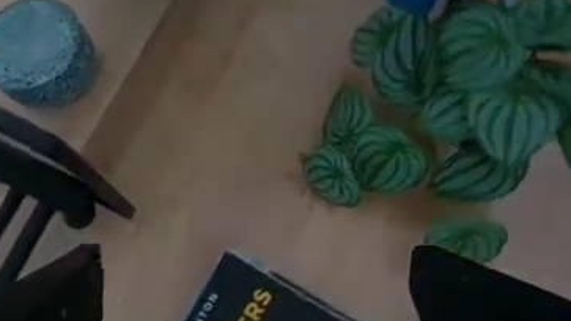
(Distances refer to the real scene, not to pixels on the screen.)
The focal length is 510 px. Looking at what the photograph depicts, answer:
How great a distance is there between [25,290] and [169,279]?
14.20 inches

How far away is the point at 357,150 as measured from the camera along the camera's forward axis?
39.7 centimetres

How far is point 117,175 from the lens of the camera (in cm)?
44.9

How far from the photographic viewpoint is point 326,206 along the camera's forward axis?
447 millimetres

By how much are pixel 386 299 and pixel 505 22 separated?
22.2 cm

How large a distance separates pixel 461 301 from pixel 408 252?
35.7 centimetres

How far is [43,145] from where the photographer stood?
0.864ft

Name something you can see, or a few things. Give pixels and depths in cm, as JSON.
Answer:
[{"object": "round lidded tin", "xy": [38, 49], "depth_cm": 27.2}]

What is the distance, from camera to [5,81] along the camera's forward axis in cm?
26.7

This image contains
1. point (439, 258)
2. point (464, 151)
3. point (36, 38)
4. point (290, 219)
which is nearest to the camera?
point (439, 258)

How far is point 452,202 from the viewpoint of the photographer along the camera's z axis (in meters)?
0.453

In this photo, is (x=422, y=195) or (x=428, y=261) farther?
(x=422, y=195)

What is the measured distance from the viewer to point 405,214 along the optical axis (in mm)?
448

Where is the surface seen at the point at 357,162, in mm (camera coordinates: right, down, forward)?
(53, 2, 399)

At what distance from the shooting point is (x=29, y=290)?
0.076 m

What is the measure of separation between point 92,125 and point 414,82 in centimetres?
23.0

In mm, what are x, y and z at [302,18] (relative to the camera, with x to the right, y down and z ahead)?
(15, -137, 503)
